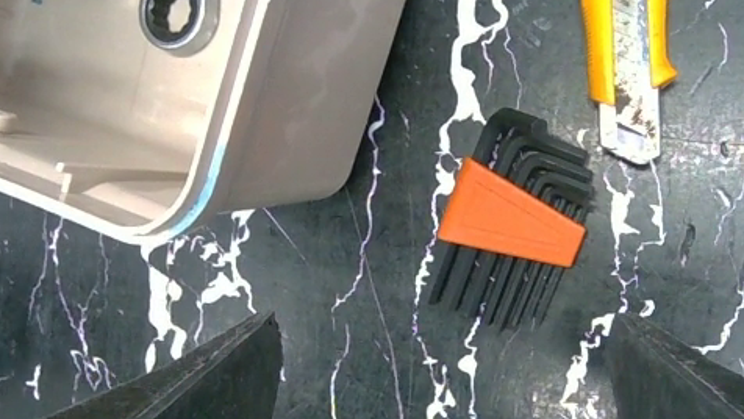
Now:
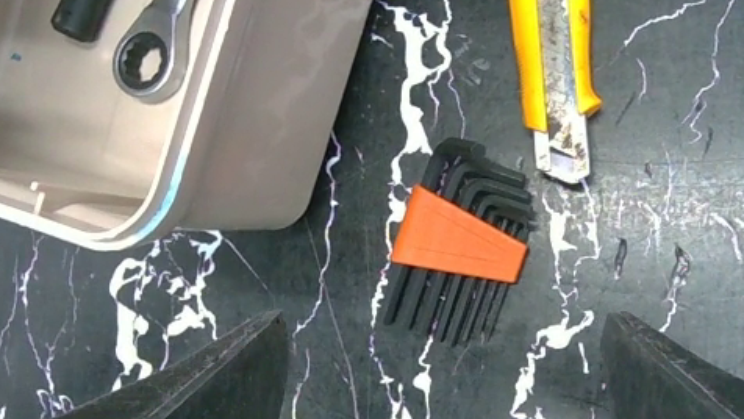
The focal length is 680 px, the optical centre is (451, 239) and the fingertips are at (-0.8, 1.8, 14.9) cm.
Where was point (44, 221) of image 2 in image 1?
[70, 209]
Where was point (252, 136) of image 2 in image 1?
[290, 98]
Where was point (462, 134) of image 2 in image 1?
[517, 102]
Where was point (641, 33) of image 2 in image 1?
out of view
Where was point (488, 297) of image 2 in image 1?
[541, 281]
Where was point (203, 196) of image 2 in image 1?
[242, 176]
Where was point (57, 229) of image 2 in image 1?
[84, 218]
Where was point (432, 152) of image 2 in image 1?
[484, 122]
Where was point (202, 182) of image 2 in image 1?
[241, 166]
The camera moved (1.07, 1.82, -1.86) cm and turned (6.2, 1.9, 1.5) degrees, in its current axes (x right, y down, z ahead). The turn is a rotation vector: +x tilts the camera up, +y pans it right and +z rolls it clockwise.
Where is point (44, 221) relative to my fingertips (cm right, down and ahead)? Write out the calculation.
Match in image 1: (70, 209)
Lens distortion: small
Corrected for the turn = (70, 209) rotated by (-6.2, -1.9, -1.5) degrees = (39, 293)
Shift in y = 293 - 221 = 72 px
Pixels from centre = 293 - 239 = 54 px
Depth = (focal length · move down - pixels from centre · move ahead) / shift = (680 · 1.82 - 54 · (-1.86)) / 72 = (1237.6 - (-100.44)) / 72 = 1338.04 / 72 = 18.6 cm
Right of the camera = (x - centre x) · depth / focal length = (44 - 451) · 18.6 / 680 = -11.1 cm
Down from the camera = (y - centre y) · depth / focal length = (221 - 239) · 18.6 / 680 = -0.5 cm
Offset = (right, down, depth) - fingertips = (-11.1, -0.5, 18.6) - (-0.8, 1.8, 14.9) = (-10.3, -2.3, 3.7) cm
Between the fingers? no
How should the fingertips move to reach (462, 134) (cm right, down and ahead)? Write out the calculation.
Match in image 1: (517, 102)
Lens distortion: small
Corrected for the turn = (517, 102) rotated by (-6.2, -1.9, -1.5) degrees = (491, 176)
Shift in y = 176 - 134 = 42 px
Pixels from centre = 176 - 239 = -63 px
Depth = (focal length · move down - pixels from centre · move ahead) / shift = (680 · 1.82 - (-63) · (-1.86)) / 42 = (1237.6 - 117.18) / 42 = 1120.42 / 42 = 26.7 cm
Right of the camera = (x - centre x) · depth / focal length = (462 - 451) · 26.7 / 680 = 0.4 cm
Down from the camera = (y - centre y) · depth / focal length = (134 - 239) · 26.7 / 680 = -4.1 cm
Offset = (right, down, depth) - fingertips = (0.4, -4.1, 26.7) - (-0.8, 1.8, 14.9) = (1.2, -5.9, 11.8) cm
Between the fingers? no
